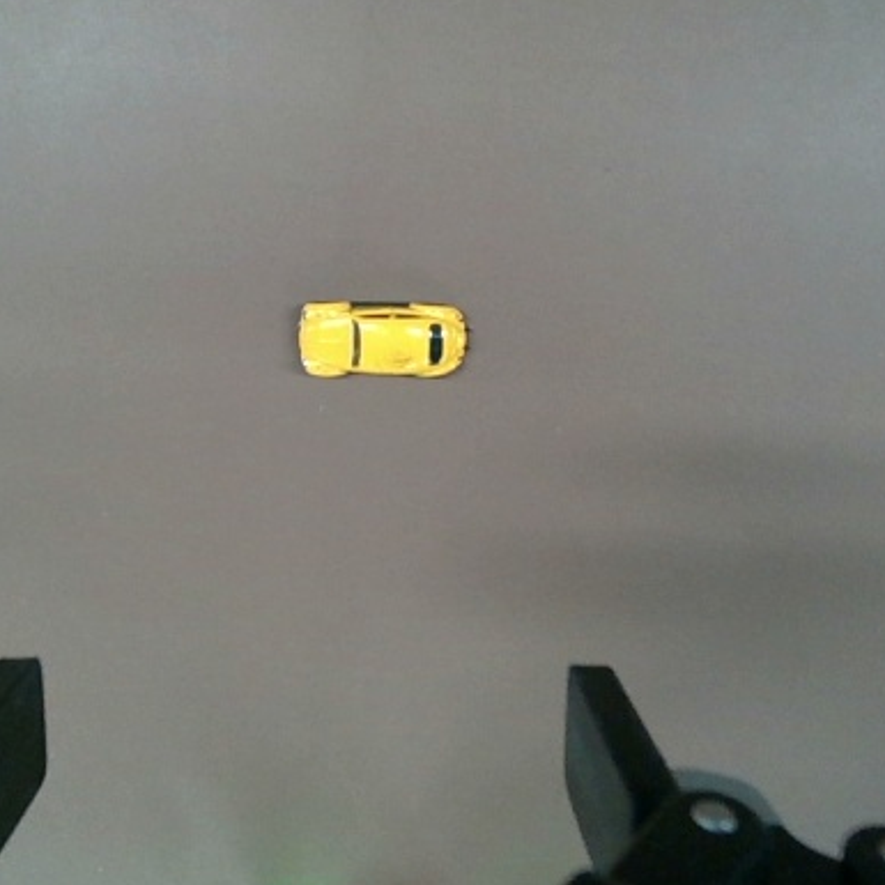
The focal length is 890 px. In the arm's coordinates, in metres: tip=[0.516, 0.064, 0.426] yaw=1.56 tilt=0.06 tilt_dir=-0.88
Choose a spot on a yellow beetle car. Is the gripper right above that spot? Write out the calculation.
Yellow beetle car: at (373, 339)
Spot straight below the gripper: (375, 358)
Gap right in the picture ≈ 0.000 m
Gap up in the picture ≈ 0.012 m
Picture right, in the arm's axes = (cos(yaw), sin(yaw)) = (cos(1.56), sin(1.56)) = (0.011, 1.000)
Picture up, in the arm's axes = (-sin(yaw), cos(yaw)) = (-1.000, 0.011)
Move = gap right × picture right + gap up × picture up = 0.000 × (0.011, 1.000) + 0.012 × (-1.000, 0.011) = (-0.012, 0.000) m
Target = tip + move = (0.516, 0.064) + (-0.012, 0.000) = (0.504, 0.064) m
Distance to move = √((-0.012)² + 0.000²) = 0.012 m
Lined up (within 0.02 m)? 0.012 < 0.02, so yes
